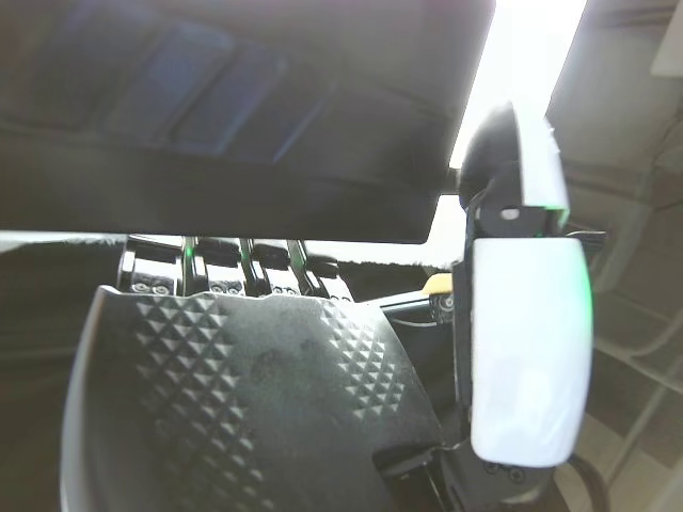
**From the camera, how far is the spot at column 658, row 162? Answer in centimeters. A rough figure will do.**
Around 160 centimeters.

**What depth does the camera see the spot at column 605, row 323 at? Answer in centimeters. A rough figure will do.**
Around 192 centimeters.

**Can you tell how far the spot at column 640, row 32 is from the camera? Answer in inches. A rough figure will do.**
Around 59 inches.

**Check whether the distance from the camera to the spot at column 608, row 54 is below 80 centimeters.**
No.

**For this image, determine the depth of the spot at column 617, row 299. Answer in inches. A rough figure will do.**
Around 73 inches.

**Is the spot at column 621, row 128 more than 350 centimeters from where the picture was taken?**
No.

